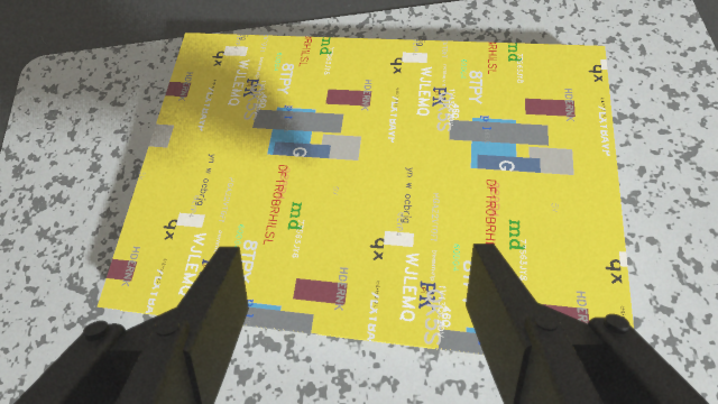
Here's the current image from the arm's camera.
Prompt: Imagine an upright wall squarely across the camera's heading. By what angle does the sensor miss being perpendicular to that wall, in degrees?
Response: 21

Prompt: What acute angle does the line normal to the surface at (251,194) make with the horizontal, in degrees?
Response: 90

